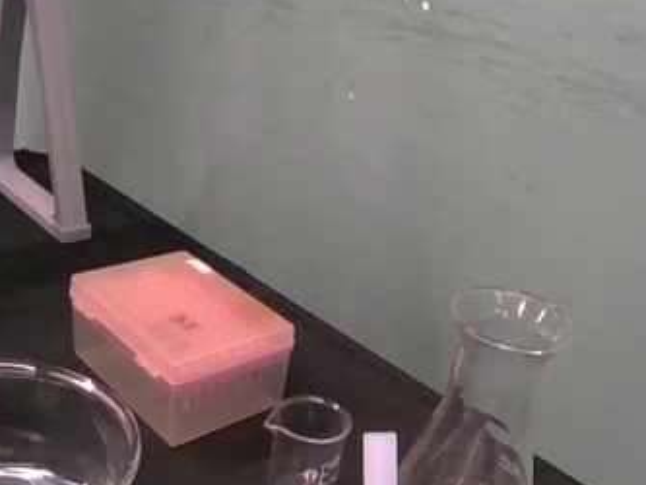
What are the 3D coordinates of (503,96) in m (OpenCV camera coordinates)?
(0.169, -0.136, 0.725)

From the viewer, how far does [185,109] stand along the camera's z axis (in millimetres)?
1122

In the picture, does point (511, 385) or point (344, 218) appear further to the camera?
point (344, 218)

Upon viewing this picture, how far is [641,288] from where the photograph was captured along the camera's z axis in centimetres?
66.0

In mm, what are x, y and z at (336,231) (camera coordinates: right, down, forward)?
(17, -12, 935)

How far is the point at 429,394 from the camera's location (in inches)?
19.47

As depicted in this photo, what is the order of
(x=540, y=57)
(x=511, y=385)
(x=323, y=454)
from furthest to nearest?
(x=540, y=57) > (x=323, y=454) > (x=511, y=385)

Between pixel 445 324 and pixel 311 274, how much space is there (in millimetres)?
219

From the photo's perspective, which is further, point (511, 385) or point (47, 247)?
point (47, 247)

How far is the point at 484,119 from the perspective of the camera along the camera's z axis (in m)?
0.747

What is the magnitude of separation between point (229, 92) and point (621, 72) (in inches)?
21.56

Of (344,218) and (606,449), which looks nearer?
(606,449)

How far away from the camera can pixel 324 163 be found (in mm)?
928

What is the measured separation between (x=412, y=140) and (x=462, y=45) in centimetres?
11.5

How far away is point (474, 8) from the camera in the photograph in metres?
0.731

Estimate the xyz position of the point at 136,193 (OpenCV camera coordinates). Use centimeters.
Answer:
(-30.9, -8.1, 128.3)

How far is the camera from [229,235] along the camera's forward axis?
1.103m

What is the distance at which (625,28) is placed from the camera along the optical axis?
0.629 m

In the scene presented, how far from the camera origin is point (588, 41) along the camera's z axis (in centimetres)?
65.4

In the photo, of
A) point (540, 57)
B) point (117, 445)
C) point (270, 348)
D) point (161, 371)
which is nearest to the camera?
point (117, 445)

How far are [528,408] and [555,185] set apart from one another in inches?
18.25

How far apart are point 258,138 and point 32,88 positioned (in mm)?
681

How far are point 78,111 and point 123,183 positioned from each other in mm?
173
